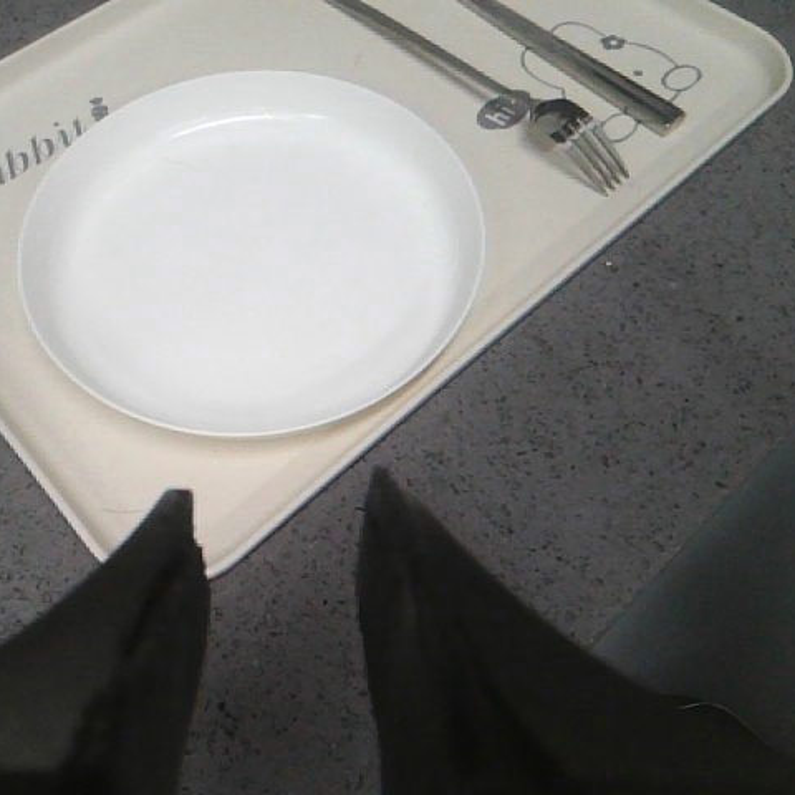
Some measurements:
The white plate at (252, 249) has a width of eighteen centimetres.
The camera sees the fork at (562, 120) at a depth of thirty-five centimetres.
